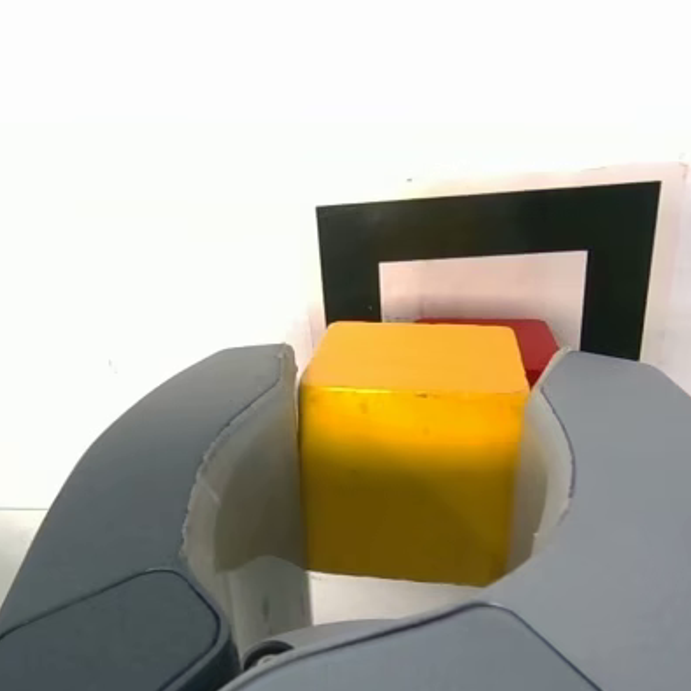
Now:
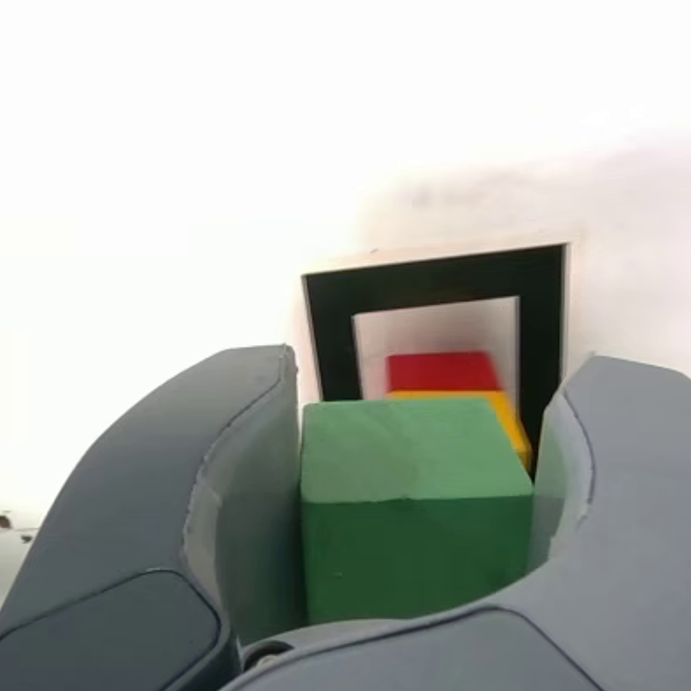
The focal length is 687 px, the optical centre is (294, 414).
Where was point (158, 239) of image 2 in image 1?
[141, 152]
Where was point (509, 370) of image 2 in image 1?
[573, 344]
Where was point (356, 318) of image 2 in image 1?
[383, 267]
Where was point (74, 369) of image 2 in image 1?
[34, 314]
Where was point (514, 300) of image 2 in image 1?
[582, 257]
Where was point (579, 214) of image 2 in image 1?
[679, 145]
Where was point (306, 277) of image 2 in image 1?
[322, 211]
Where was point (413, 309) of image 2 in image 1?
[453, 260]
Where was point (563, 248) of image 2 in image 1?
[655, 187]
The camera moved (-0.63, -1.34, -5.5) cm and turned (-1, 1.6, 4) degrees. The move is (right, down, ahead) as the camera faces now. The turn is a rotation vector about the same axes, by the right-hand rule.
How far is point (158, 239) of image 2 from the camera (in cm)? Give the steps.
Same point in image 1: (141, 152)
Lens distortion: small
Without the rotation = (141, 152) rotated by (1, -1.6, -4) degrees = (101, 148)
Disparity in y = 148 - 239 = -91 px
Pixels from centre = 148 - 414 = -266 px
Depth = (focal length * move down - pixels from centre * move ahead) / disparity = (687 * (-1.34) - (-266) * (-5.5)) / (-91) = (-920.58 - 1463) / (-91) = -2383.58 / (-91) = 26.2 cm
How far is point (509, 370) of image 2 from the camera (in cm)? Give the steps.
Same point in image 1: (573, 344)
Lens distortion: small
Without the rotation = (573, 344) rotated by (1, -1.6, -4) degrees = (546, 314)
Disparity in y = 314 - 370 = -56 px
Pixels from centre = 314 - 414 = -100 px
Depth = (focal length * move down - pixels from centre * move ahead) / disparity = (687 * (-1.34) - (-100) * (-5.5)) / (-56) = (-920.58 - 550) / (-56) = -1470.58 / (-56) = 26.3 cm
